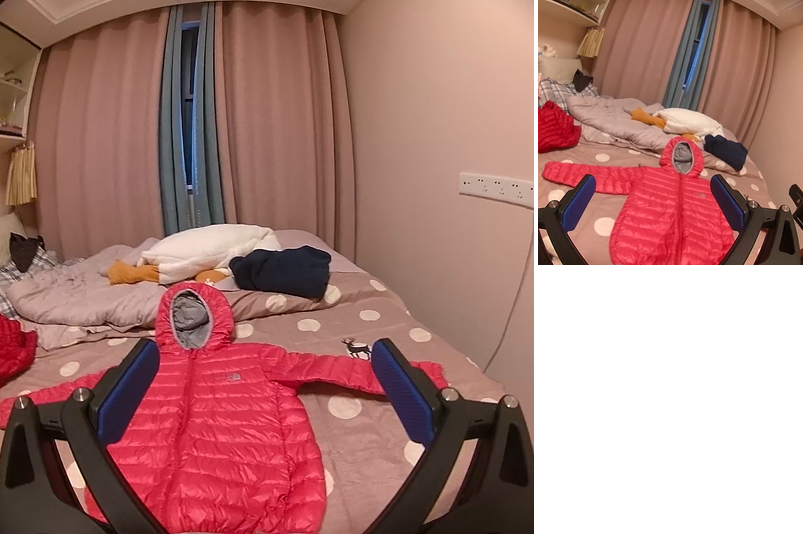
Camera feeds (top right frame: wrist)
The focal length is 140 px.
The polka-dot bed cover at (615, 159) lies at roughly 59.4 cm from the camera.
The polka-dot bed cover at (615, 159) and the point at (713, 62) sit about 136.8 cm from each other.
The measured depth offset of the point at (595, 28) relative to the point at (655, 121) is 18.6 cm.
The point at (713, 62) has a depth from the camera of 130.2 cm.
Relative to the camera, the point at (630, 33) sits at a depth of 125.6 cm.
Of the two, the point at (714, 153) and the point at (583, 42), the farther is the point at (583, 42).
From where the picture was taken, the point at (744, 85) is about 136.2 cm away.
